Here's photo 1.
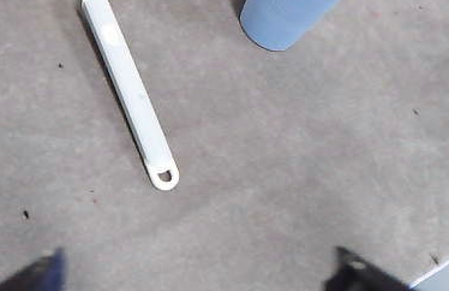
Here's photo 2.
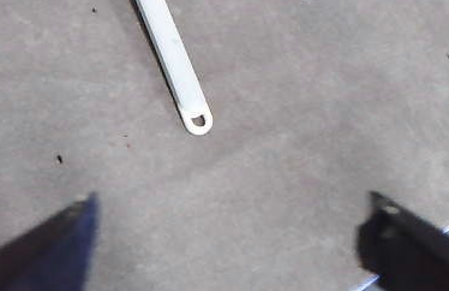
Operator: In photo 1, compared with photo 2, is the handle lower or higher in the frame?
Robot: Lower.
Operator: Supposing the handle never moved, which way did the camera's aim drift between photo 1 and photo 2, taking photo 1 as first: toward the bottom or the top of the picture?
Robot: The bottom.
